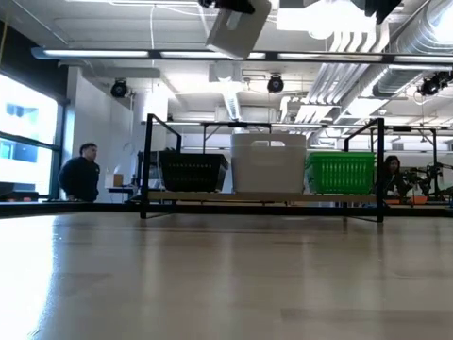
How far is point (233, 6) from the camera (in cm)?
58.9
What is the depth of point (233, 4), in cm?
58.7
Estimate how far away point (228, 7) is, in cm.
58.4
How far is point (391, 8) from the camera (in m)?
0.445
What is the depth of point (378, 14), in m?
0.454
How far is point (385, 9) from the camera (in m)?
0.446
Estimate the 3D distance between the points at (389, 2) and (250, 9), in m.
0.275
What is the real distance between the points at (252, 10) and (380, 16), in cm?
26.7
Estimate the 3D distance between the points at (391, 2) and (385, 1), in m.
0.010
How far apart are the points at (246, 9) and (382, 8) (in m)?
0.269
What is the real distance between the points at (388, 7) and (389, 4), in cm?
0.4
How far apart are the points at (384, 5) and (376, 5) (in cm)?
3.0
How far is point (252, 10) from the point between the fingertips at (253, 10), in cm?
0.6
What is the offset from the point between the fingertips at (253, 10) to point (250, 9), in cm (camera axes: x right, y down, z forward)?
-0.6, 0.2, -0.8
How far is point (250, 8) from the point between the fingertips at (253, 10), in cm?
1.1
